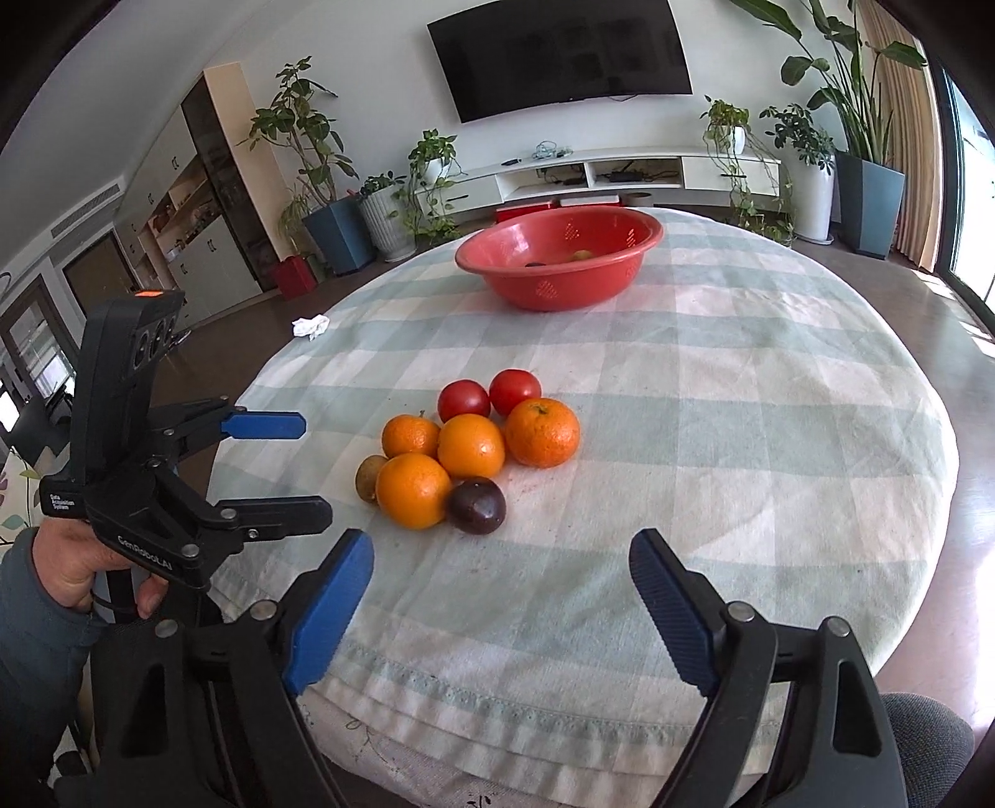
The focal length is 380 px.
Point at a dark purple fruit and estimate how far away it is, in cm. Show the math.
Location: (477, 505)
Edge pixels: (446, 506), (506, 506)
Size in pixels = 506 - 446 = 60 px
True size ~ 2.9 cm
Depth = focal length * true size / size in pixels = 380 * 2.9 / 60 = 18.4 cm
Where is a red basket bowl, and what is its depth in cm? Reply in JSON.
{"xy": [597, 286], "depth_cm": 28.3}
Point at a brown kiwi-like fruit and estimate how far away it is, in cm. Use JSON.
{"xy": [372, 477], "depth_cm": 20.2}
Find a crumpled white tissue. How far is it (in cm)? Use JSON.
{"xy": [311, 327], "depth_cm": 42.2}
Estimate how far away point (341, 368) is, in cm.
34.6
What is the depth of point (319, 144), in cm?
179.8
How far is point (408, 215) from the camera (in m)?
2.04
